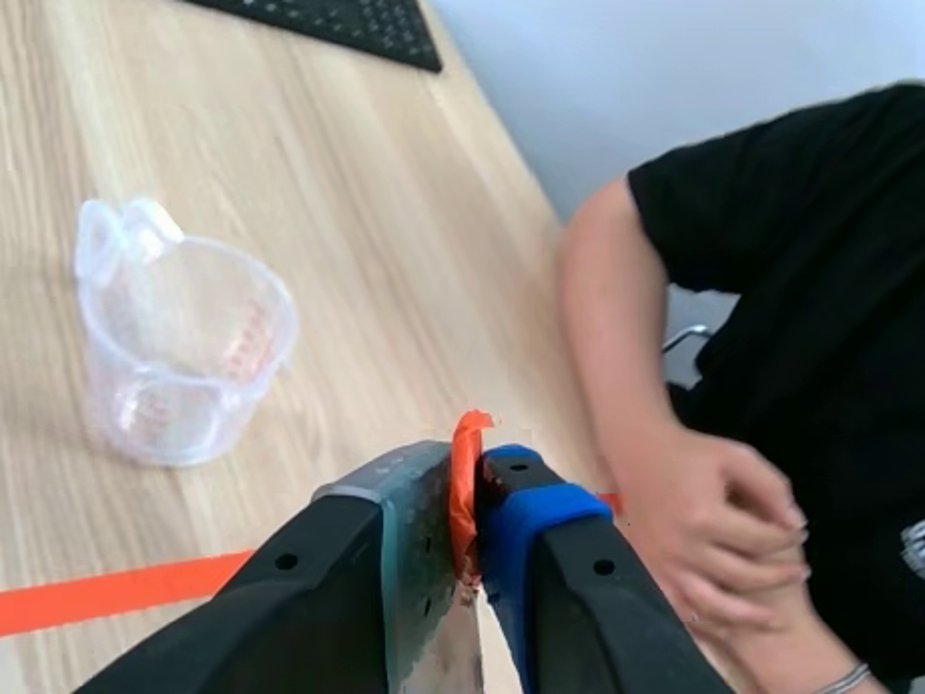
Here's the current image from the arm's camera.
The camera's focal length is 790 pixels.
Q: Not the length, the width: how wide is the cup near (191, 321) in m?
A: Looks like 0.090 m.
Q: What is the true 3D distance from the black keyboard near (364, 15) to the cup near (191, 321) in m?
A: Roughly 0.484 m.
